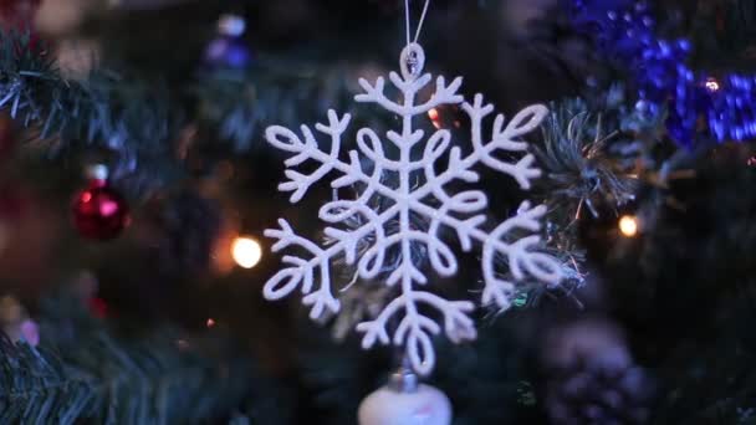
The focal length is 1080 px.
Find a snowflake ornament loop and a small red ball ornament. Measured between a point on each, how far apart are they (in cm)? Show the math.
Snowflake ornament loop: pixel (408, 205), depth ~ 39.8 cm
Small red ball ornament: pixel (100, 209), depth ~ 52.0 cm
Difference across the image ~ 14.5 cm
Depth difference = 52.0 - 39.8 = 12.2 cm
Total distance = sqrt(difference across the image**2 + depth difference**2) = sqrt(14.5**2 + 12.2**2) = 18.9 cm
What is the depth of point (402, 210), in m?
0.40
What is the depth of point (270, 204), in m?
0.56
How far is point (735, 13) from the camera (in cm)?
44.5
